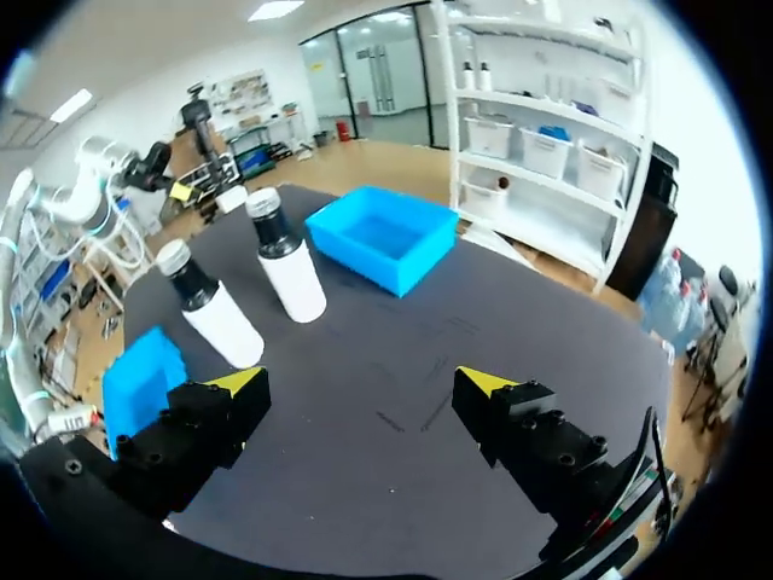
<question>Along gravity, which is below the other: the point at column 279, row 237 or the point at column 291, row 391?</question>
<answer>The point at column 291, row 391</answer>
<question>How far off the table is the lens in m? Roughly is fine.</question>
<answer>0.29 m</answer>
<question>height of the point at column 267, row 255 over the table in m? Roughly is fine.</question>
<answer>0.13 m</answer>
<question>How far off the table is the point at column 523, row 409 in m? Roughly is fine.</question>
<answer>0.22 m</answer>
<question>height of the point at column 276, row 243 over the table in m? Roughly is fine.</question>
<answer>0.14 m</answer>
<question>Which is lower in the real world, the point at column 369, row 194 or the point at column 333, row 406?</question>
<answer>The point at column 333, row 406</answer>
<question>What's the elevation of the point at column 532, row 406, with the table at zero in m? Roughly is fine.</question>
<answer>0.22 m</answer>
